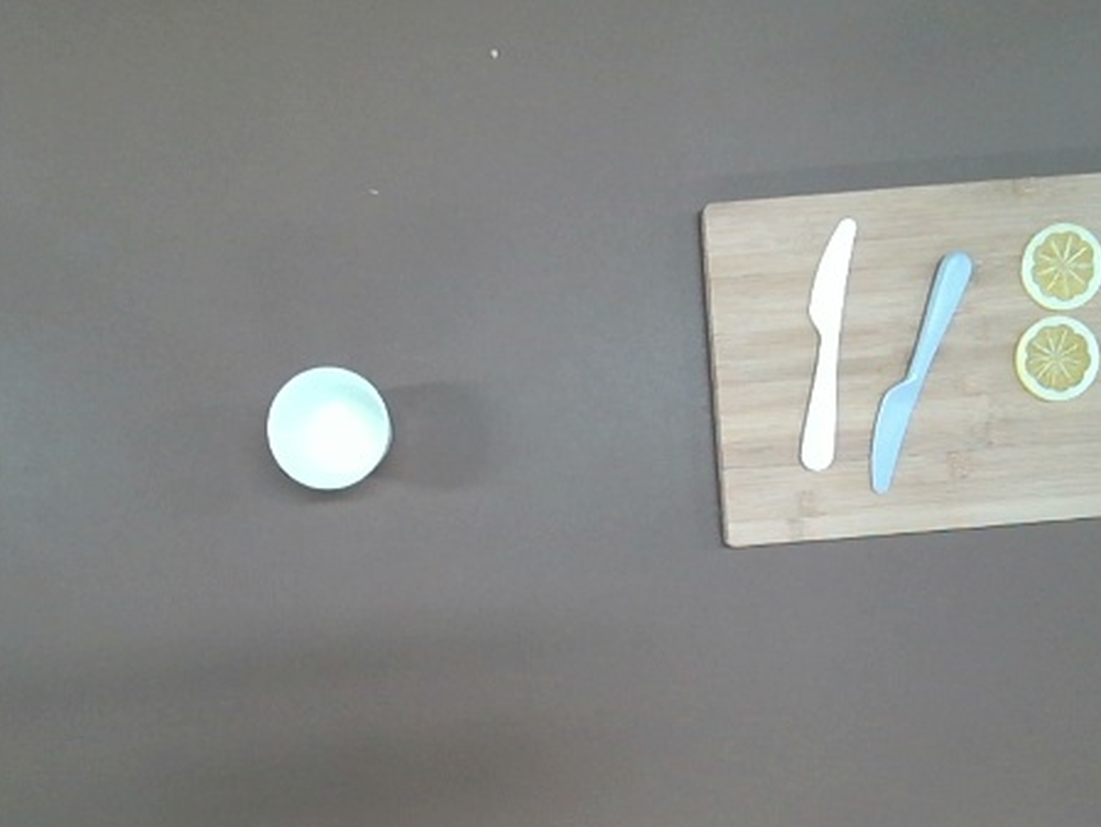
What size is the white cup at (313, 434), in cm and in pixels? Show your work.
True size ≈ 7.6 cm
Edge pixels: (273, 455), (381, 401)
Apparent size = √((381 - 273)² + (455 - 401)²) = 121 px
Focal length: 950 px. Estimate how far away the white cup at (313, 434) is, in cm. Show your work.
Distance from the camera = focal length × true size / apparent size = 950 × 7.6 / 121 = 59.7 cm
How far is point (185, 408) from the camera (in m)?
0.677
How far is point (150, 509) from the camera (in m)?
0.683
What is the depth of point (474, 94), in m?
0.660
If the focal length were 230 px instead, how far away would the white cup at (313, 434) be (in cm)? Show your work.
Distance from the camera = focal length × true size / apparent size = 230 × 7.6 / 121 = 14.4 cm
